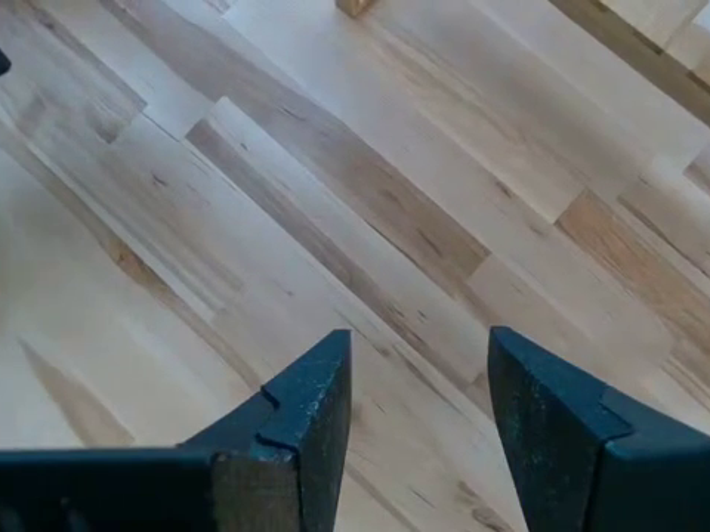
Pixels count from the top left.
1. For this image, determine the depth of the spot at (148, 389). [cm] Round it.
Approx. 35 cm.
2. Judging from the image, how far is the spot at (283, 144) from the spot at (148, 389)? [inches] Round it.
Approx. 8 in.
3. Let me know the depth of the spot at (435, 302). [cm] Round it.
Approx. 34 cm.
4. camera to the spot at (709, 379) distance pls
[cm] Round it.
Approx. 32 cm.
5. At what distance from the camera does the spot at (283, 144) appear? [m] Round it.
Approx. 0.36 m.
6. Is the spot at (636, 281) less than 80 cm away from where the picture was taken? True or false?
True.
